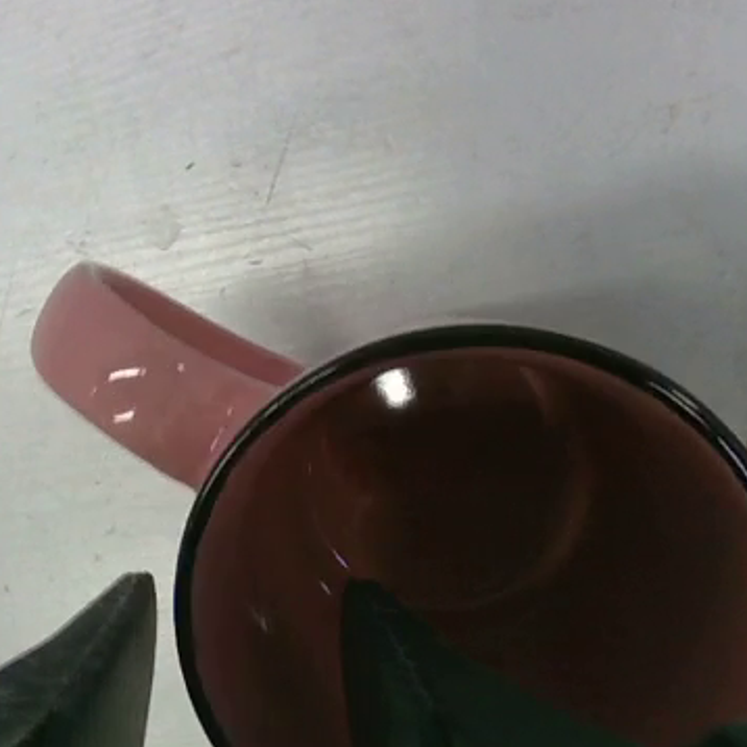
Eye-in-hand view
Tell me whether the red mug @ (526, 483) is left or right of the end effector.
(a) left
(b) right
Answer: b
How much approach distance remains between the fingertips and the red mug?
(a) 5.6cm
(b) 2.7cm
(c) 1.3cm
Answer: a
